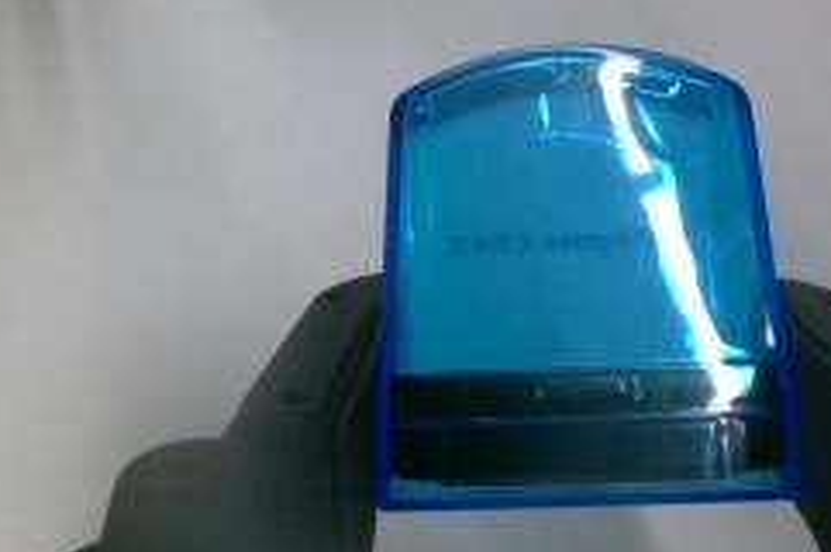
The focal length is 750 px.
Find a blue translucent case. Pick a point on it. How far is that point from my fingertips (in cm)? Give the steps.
Where the fingertips would meet: pixel (568, 329), depth ≈ 11.2 cm
Blue translucent case: pixel (584, 363), depth ≈ 8.0 cm
Forward = object depth - fingertip depth = 8.0 - 11.2 = -3.2 cm
Right of the fingertips ≈ -0.1 cm
Down from the fingertips ≈ 0.2 cm
Total distance = √(forward² + right² + down²) = √((-3.2)² + (-0.1)² + 0.2²) = 3.2 cm
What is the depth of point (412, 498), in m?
0.079
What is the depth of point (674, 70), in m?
0.086
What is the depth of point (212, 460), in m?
0.067
